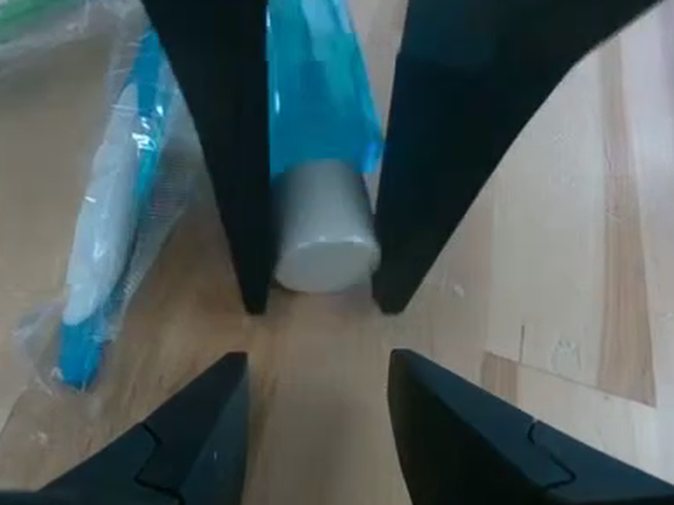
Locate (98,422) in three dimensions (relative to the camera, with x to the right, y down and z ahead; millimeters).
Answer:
(-44, 32, 99)

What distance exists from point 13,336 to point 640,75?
0.687ft

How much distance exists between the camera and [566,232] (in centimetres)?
15.8

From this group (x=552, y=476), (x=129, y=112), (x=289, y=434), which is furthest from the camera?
(x=129, y=112)

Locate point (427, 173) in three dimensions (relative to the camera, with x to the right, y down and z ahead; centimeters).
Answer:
(1.6, -1.4, 10.4)

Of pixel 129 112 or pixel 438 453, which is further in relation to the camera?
pixel 129 112

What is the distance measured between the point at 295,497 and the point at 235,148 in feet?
0.211

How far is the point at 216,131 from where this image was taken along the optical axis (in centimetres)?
9.0

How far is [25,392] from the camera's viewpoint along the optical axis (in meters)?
0.098

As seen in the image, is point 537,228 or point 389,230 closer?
point 389,230

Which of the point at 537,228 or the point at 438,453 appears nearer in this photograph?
the point at 438,453

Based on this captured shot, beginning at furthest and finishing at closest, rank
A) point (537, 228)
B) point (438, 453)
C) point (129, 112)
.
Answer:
1. point (537, 228)
2. point (129, 112)
3. point (438, 453)

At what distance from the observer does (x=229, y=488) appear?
7.9cm

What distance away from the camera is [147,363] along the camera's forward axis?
0.353 ft

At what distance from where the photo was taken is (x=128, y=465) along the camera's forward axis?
60 mm

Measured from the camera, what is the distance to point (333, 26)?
130 mm

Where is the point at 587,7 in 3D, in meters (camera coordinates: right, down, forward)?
(0.036, -0.035, 0.086)

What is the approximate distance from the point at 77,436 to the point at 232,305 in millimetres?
40

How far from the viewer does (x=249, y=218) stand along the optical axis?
4.00 inches

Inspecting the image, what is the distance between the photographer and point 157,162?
129 millimetres

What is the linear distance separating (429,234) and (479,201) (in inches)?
1.92

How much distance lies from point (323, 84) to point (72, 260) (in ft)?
0.212

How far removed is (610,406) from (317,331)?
0.070 m
